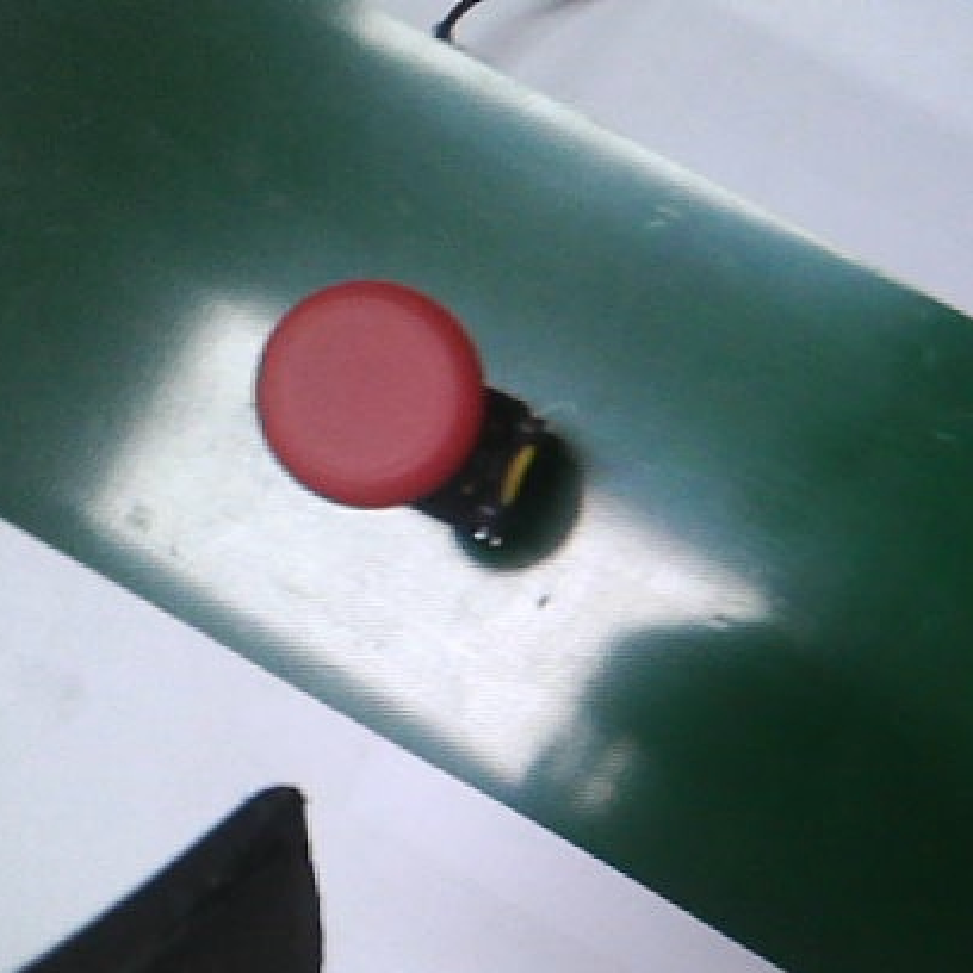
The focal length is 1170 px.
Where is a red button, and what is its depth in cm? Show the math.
Pixel: (370, 382)
Edges: (258, 394), (482, 394)
Span in the image = 482 − 258 = 224 px
Physical span ≈ 2.5 cm
Distance from the camera = focal length × physical span ÷ span in the image = 1170 × 2.5 ÷ 224 = 13.1 cm
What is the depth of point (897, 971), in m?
0.250
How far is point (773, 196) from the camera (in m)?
0.337
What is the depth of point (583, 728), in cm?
25.7
